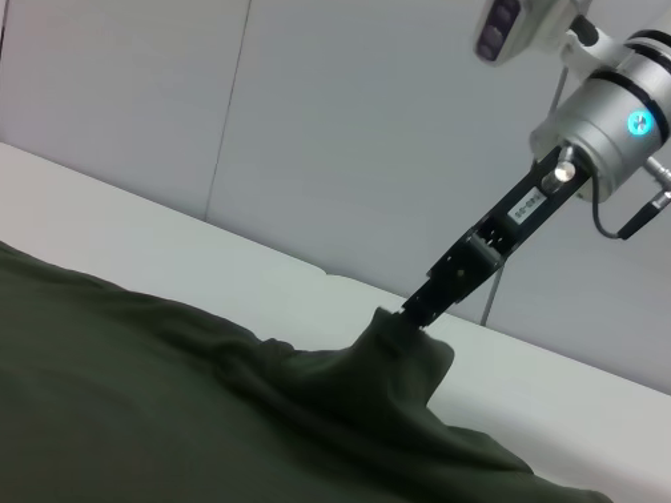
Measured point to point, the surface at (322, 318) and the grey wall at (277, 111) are 31.7 cm apart.
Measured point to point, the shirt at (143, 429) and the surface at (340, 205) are 52.7 cm apart.
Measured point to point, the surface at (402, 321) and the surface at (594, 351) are 41.5 cm apart.
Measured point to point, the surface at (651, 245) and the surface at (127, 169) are 65.3 cm apart.
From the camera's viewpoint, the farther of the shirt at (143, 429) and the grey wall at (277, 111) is the grey wall.
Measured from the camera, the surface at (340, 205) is 95.7 cm away.
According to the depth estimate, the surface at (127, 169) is 108.2 cm from the camera.
